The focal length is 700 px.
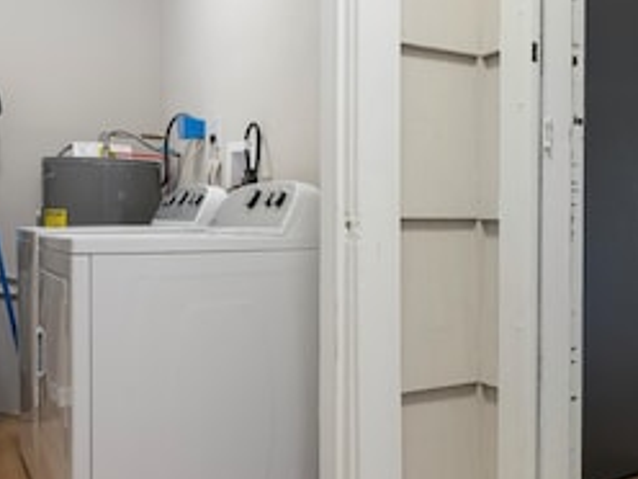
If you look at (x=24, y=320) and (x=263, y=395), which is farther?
(x=24, y=320)

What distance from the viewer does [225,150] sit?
2.84 meters

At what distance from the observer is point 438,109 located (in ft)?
4.44

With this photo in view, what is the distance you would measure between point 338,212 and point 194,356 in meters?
0.63

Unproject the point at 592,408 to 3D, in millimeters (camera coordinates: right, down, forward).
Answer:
(800, 494, 1932)

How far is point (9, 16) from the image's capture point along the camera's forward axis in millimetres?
3547

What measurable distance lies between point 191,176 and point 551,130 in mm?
2161

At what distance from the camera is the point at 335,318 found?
4.37 ft

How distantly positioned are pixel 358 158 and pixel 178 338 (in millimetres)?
695

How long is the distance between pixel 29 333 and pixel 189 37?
5.26 ft

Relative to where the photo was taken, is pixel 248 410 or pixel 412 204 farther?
pixel 248 410

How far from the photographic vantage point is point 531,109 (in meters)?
1.25

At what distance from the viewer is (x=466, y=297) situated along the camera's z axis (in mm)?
1395

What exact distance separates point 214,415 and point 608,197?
120 cm

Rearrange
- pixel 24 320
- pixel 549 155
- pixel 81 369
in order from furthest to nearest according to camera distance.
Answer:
pixel 24 320, pixel 81 369, pixel 549 155

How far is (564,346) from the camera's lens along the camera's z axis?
1312 mm

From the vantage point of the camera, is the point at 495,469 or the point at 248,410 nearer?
the point at 495,469

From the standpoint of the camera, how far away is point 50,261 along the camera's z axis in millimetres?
1925

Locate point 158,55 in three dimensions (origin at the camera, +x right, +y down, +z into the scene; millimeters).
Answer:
(-752, -928, 3774)

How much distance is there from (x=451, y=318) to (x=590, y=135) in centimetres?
82

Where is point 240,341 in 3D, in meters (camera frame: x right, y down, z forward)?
(-0.17, 0.24, 1.80)

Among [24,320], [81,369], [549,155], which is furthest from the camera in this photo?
[24,320]

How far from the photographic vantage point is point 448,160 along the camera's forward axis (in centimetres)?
137
